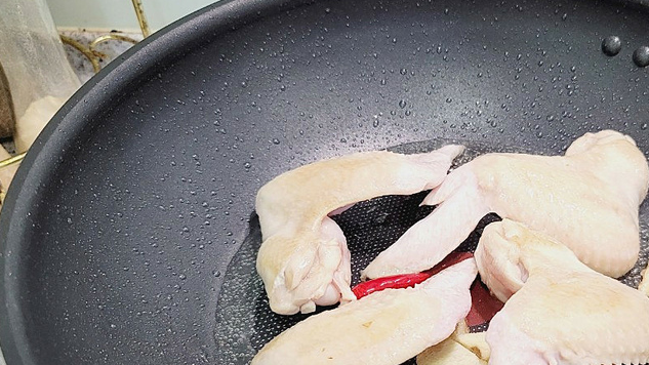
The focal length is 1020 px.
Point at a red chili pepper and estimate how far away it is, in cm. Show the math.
Location: (406, 277)
Edges: (354, 293), (474, 255)
Size in pixels = √((474 − 354)² + (293 − 255)²) = 126 px
True size ≈ 5.0 cm
Distance = focal length × true size / size in pixels = 1020 × 5.0 / 126 = 40.5 cm
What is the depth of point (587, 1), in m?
0.45
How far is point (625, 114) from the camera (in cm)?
46.3
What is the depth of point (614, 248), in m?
0.41
